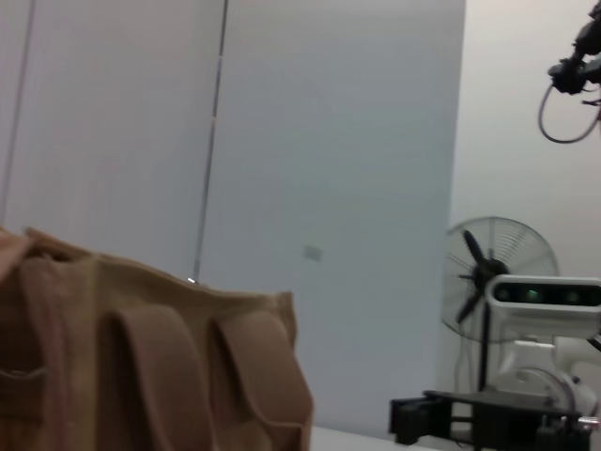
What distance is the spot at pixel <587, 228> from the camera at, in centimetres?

266.6

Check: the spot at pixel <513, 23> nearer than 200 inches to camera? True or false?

True

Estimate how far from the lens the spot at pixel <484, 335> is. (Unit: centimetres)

262.4

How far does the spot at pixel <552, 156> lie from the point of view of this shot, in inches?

107.4

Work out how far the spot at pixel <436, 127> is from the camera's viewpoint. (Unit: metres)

0.880

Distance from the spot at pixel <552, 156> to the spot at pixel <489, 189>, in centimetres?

31.9

